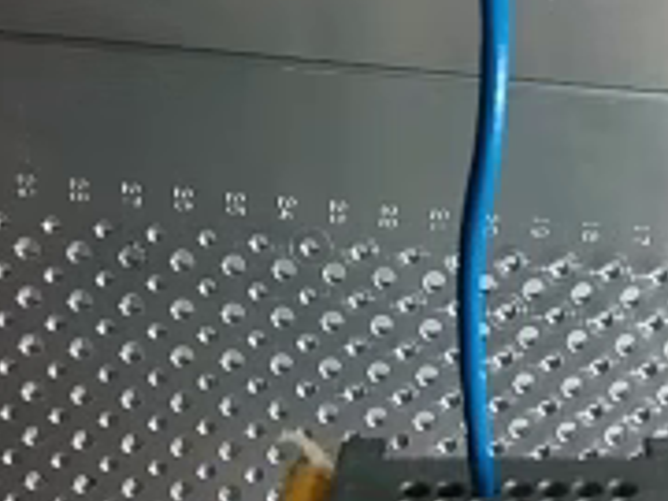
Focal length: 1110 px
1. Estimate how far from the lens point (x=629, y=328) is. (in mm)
439 mm or so.
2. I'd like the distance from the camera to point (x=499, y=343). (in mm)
Depth: 449 mm.
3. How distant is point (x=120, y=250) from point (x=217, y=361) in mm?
About 58 mm apart.
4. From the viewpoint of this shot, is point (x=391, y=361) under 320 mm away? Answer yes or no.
no
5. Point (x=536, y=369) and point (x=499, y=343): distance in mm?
~19 mm
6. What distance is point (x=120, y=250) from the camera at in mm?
I'd say 461 mm.
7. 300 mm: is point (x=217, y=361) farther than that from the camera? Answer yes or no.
yes
